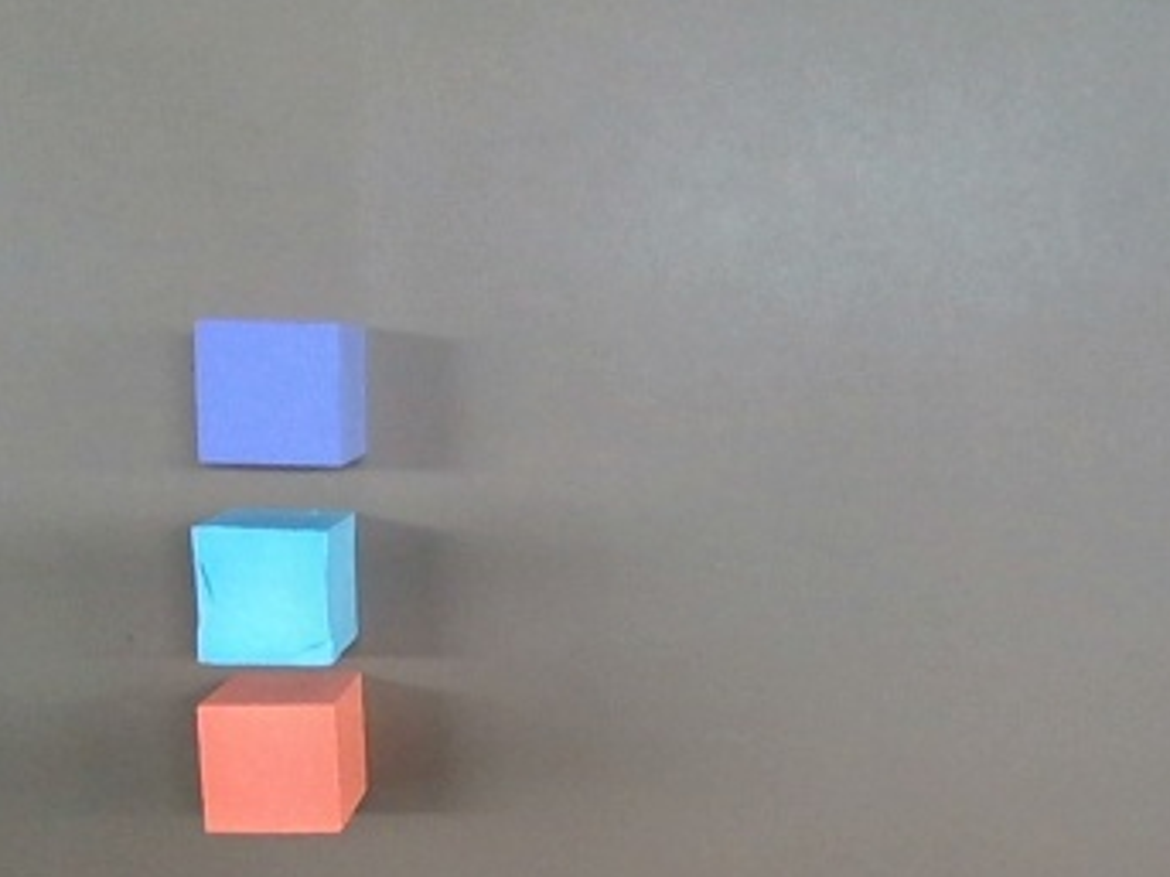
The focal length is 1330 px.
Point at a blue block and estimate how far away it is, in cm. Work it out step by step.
Location: (281, 387)
Edges: (196, 392), (363, 392)
Span in the image = 363 - 196 = 167 px
Real span ≈ 6.9 cm
Distance from the camera = focal length × real span / span in the image = 1330 × 6.9 / 167 = 55.0 cm
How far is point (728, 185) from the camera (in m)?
0.602
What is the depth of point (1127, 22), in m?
0.592
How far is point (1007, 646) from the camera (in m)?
0.654
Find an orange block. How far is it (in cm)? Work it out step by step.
Location: (281, 735)
Edges: (199, 750), (363, 750)
Span in the image = 363 - 199 = 164 px
Real span ≈ 7.2 cm
Distance from the camera = focal length × real span / span in the image = 1330 × 7.2 / 164 = 58.4 cm
